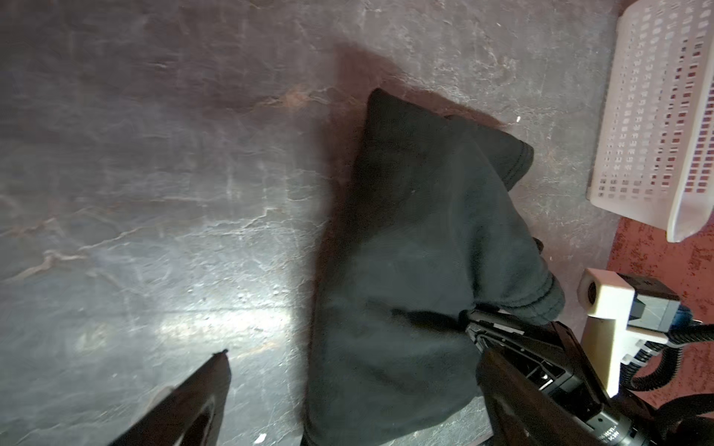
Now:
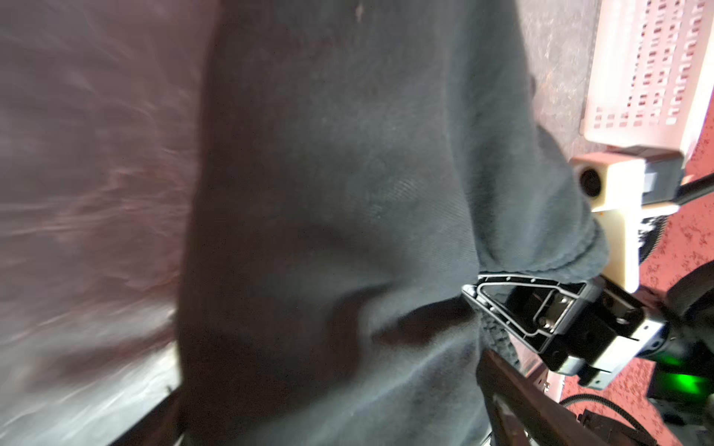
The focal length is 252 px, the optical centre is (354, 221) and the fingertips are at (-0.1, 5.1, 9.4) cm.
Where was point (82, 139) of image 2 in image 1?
[256, 192]
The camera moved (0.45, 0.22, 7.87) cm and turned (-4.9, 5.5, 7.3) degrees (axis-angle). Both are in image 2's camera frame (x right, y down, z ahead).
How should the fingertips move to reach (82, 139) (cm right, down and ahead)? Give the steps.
Match in image 1: (256, 192)
Lens distortion: small
With the camera's turn undone = (256, 192) rotated by (4.9, -5.5, -7.3) degrees = (221, 183)
Parallax in x = 221 - 82 = 139 px
Pixels from centre = 221 - 354 = -133 px
Depth = (focal length * move right - pixels from centre * move ahead) / parallax = (252 * 0.45 - (-133) * 7.87) / 139 = (113.4 - (-1046.71)) / 139 = 1160.11 / 139 = 8.3 cm
Right of the camera = (x - centre x) * depth / focal length = (82 - 354) * 8.3 / 252 = -9.0 cm
Down from the camera = (y - centre y) * depth / focal length = (139 - 221) * 8.3 / 252 = -2.7 cm
From the fingertips = (right, down, depth) - fingertips = (-9.0, -2.7, 8.3) - (-0.1, 5.1, 9.4) = (-8.9, -7.8, -1.1) cm
Between the fingers? no
